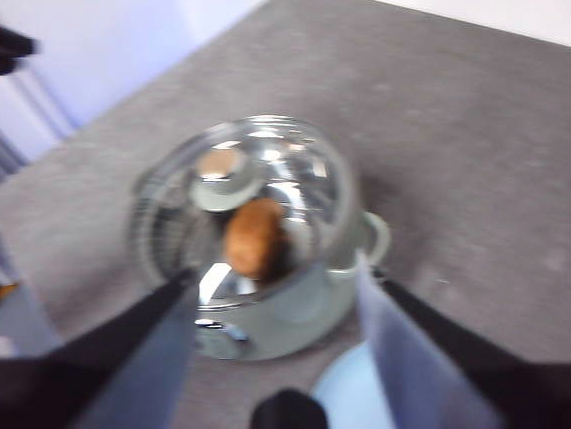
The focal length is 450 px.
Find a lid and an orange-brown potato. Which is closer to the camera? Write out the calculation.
Lid: at (278, 158), depth ≈ 52.1 cm
Orange-brown potato: at (253, 238), depth ≈ 45.9 cm
Compare the depths: 45.9 < 52.1
Closer to the camera: orange-brown potato
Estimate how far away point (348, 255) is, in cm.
41.1
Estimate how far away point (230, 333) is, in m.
0.407
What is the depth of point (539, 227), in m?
0.498
